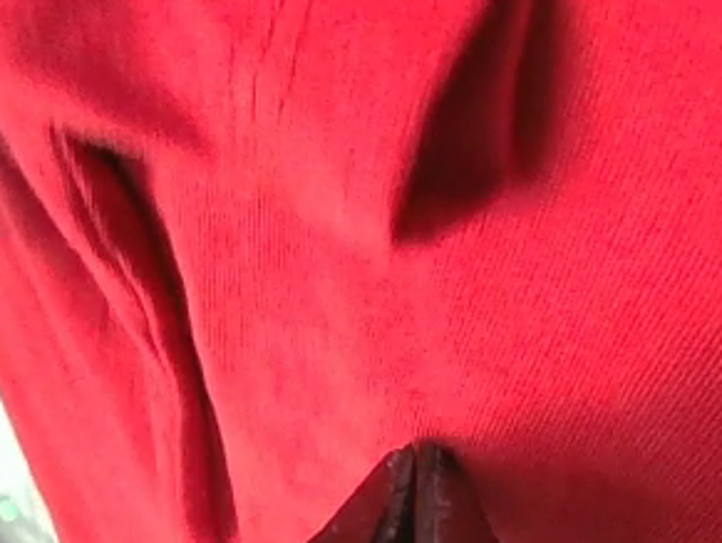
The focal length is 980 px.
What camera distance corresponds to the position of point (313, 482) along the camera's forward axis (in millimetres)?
170

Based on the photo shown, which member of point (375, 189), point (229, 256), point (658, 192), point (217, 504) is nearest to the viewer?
point (658, 192)

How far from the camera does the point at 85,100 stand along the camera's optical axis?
6.00 inches

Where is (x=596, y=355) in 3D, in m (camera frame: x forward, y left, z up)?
(0.108, -0.027, -0.009)

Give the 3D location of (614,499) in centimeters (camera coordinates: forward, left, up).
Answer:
(11.6, -3.1, -2.8)

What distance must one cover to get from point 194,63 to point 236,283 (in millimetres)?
37

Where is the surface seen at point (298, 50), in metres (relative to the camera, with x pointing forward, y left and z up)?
(0.117, 0.007, 0.026)

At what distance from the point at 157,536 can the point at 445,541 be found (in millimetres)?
168

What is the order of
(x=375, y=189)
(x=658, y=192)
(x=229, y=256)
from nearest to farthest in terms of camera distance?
(x=658, y=192) → (x=375, y=189) → (x=229, y=256)

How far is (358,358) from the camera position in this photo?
14.2 cm

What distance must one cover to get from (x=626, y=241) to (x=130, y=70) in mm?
82

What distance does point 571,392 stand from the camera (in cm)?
11.2

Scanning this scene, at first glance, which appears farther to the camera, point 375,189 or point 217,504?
point 217,504

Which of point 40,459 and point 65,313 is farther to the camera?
point 40,459

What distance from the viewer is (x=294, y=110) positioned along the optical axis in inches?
4.78

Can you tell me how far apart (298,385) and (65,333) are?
8.7 cm

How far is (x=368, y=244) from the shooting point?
0.406 ft

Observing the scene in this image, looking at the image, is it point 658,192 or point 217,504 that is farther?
point 217,504

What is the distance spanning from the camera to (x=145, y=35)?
14.3 cm

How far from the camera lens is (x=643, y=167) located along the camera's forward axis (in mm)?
95

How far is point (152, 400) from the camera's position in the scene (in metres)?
0.207

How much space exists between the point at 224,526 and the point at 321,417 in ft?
0.224
